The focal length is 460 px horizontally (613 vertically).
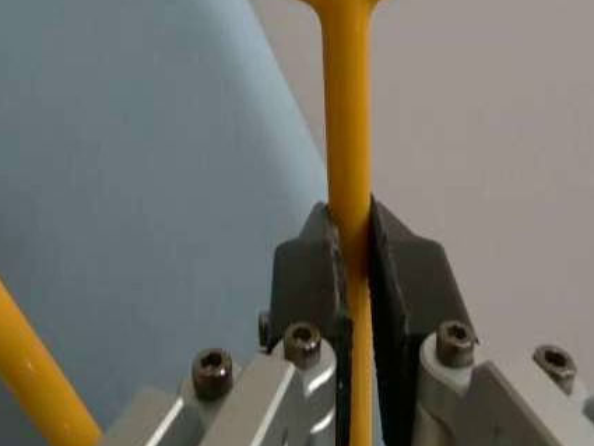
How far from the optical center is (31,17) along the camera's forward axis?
48.8cm

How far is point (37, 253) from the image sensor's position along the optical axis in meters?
0.51

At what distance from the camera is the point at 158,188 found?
0.50 m

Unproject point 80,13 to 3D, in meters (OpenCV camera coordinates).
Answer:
(-0.227, -0.165, 0.483)

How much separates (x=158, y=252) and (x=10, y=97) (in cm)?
20.4

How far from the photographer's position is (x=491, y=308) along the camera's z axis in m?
0.62

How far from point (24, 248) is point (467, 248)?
548mm

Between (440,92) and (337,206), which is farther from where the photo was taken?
(440,92)

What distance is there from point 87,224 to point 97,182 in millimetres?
37

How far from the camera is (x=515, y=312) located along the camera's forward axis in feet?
2.01

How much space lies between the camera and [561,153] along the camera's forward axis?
57.9 centimetres

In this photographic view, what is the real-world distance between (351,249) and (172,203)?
0.40m

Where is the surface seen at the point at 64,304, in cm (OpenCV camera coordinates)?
(-26.2, 6.9, 51.4)

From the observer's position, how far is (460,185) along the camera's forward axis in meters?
0.60

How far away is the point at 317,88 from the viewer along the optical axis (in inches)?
24.17

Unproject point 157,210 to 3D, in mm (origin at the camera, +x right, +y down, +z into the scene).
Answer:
(-152, -10, 498)

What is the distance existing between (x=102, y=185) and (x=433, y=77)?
16.37 inches

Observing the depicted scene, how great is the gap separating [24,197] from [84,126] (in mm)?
94

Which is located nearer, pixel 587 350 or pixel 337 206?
pixel 337 206

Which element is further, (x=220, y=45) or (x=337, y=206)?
(x=220, y=45)

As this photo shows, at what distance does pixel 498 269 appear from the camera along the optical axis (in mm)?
610
